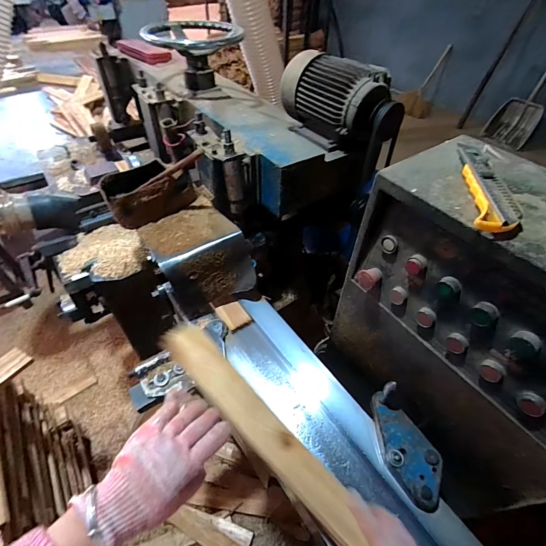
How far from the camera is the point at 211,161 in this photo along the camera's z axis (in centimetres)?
72.3

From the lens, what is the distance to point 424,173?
44.7 centimetres

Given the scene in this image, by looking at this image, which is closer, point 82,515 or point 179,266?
point 82,515

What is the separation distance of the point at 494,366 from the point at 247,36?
1158 mm

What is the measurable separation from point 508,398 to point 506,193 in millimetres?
274

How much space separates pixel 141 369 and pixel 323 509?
44.2 centimetres

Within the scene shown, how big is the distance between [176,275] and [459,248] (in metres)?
0.55

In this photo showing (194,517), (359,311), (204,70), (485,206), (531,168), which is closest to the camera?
(485,206)

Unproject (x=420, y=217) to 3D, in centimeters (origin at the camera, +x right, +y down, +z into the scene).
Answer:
(20.9, -7.8, 44.5)

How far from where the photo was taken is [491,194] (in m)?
0.39

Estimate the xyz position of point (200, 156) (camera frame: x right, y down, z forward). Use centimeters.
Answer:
(-16.6, -26.7, 72.2)

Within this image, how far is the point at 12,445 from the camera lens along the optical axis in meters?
0.74

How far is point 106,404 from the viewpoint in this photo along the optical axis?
4.545 ft

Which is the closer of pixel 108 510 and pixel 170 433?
pixel 108 510

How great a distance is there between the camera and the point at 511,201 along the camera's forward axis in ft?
1.25

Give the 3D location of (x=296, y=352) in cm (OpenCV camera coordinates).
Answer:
(5.5, 18.5, 73.1)

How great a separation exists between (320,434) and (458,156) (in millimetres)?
554

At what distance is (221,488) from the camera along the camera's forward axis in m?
1.16

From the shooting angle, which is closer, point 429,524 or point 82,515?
point 82,515

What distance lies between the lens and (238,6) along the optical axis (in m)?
0.95

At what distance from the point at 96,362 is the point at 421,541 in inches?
57.44

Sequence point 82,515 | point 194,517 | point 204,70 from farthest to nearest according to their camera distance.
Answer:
point 194,517 > point 204,70 > point 82,515

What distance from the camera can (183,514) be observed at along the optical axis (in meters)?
1.08
